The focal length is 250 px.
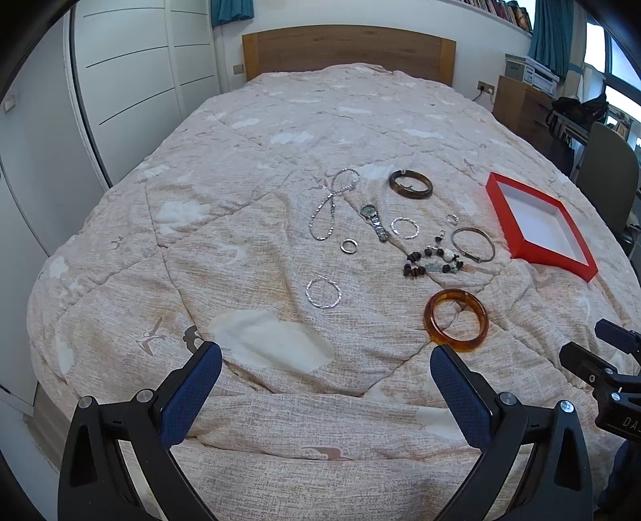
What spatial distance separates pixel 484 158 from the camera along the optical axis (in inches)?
19.69

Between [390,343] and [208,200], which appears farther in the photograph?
[208,200]

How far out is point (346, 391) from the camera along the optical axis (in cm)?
19.8

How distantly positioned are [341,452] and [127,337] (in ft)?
0.815

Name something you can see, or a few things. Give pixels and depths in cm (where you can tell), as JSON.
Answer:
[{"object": "watch", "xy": [373, 221], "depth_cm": 32.6}, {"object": "silver chain", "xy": [329, 209]}]

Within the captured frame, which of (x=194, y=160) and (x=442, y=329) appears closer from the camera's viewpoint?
(x=442, y=329)

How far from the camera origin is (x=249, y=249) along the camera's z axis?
0.296 meters

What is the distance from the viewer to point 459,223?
32.4 centimetres

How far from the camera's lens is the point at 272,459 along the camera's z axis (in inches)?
5.49

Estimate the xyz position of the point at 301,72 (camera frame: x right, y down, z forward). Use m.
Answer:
(-0.159, -1.262, 1.170)

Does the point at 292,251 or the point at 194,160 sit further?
the point at 194,160

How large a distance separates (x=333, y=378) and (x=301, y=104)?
928 mm

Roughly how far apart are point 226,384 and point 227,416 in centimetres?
3.6

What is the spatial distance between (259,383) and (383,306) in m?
0.143

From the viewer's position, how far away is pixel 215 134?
0.607m

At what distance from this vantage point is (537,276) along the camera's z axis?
24.9 centimetres

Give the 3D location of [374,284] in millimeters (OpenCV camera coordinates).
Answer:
(53, 12, 266)

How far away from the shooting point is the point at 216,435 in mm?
152
